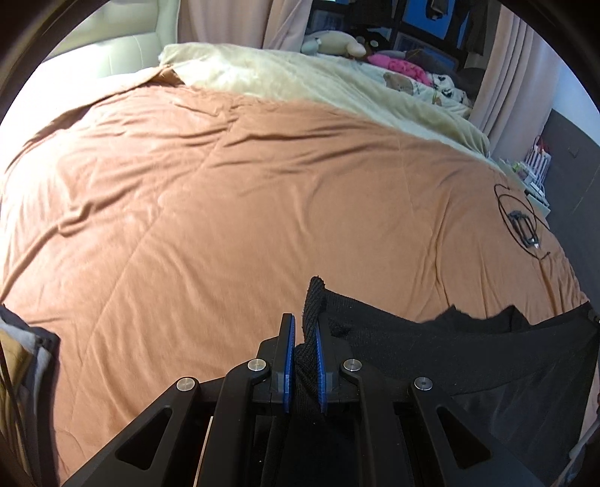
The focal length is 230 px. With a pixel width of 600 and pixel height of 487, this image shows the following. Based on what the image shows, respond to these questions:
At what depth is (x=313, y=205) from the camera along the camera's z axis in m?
0.328

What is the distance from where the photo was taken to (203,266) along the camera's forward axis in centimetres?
24.1

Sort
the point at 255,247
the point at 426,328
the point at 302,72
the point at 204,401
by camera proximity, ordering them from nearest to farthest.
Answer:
the point at 204,401, the point at 426,328, the point at 255,247, the point at 302,72

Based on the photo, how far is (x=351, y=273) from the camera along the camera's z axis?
10.38 inches

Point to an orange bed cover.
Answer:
(225, 210)

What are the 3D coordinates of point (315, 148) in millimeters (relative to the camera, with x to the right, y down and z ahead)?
(27, -210, 405)

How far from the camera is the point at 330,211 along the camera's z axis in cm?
32.5

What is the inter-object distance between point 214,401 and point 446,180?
21.92 inches

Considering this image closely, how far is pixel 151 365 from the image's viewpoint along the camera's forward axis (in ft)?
0.531

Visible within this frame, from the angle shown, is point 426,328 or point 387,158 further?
point 387,158

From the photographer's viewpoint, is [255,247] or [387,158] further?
[387,158]

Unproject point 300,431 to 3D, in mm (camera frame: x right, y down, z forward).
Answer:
(0, 98, 103)

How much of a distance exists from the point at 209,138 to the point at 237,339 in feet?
1.319

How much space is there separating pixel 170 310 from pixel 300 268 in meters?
0.149

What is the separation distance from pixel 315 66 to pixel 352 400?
2.992 ft

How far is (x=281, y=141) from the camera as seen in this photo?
0.413 m

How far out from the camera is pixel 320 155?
39.4 cm

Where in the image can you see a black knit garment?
(469, 352)

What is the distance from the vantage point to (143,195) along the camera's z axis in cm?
29.4
